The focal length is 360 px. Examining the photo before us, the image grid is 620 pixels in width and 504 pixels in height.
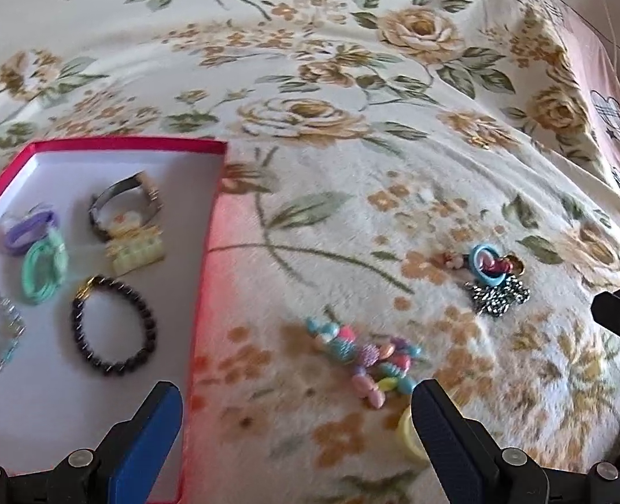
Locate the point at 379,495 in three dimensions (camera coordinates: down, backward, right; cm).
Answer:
(11.8, -14.3, 3.6)

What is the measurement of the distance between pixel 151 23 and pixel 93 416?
520 millimetres

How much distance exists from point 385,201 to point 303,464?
228mm

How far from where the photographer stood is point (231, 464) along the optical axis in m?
0.149

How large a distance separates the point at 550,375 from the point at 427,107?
1.342ft

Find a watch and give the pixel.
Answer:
[126,205]

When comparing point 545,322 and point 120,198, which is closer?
point 545,322

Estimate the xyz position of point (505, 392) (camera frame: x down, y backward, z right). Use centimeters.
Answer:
(8.4, -18.6, 12.4)

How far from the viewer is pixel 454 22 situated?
575 mm

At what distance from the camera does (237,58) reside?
1.550 feet

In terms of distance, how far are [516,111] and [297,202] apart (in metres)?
0.556

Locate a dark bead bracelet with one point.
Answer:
(112,326)

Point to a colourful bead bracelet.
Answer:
(372, 358)

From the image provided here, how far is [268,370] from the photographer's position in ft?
0.616

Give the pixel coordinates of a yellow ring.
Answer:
(407, 436)

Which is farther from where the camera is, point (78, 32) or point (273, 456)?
point (78, 32)

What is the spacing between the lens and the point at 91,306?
0.194 meters

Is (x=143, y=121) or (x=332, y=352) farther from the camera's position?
(x=143, y=121)

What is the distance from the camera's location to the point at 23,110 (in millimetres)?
338

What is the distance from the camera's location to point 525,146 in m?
0.471

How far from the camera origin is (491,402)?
180 millimetres

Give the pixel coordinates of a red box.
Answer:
(207, 265)
